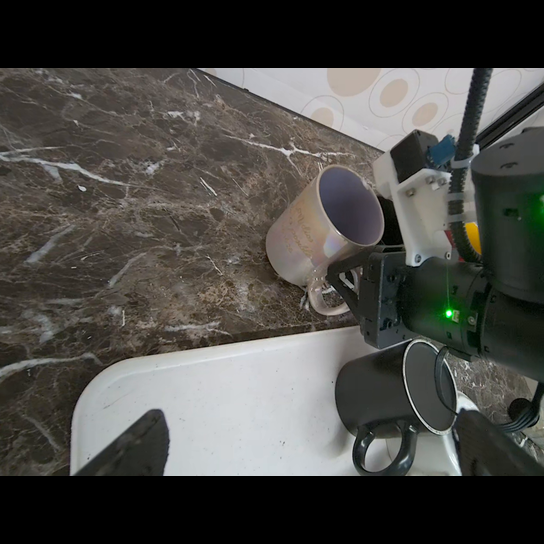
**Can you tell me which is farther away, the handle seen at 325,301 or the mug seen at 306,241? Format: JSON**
{"answer": "handle"}

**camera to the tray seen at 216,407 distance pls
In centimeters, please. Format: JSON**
{"answer_cm": 25.8}

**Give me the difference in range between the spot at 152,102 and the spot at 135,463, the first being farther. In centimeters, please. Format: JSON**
{"answer_cm": 28.0}

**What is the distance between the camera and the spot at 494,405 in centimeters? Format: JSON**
{"answer_cm": 45.4}

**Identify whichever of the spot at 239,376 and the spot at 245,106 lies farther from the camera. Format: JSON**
{"answer": "spot at 245,106"}

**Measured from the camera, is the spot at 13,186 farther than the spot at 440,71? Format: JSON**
{"answer": false}

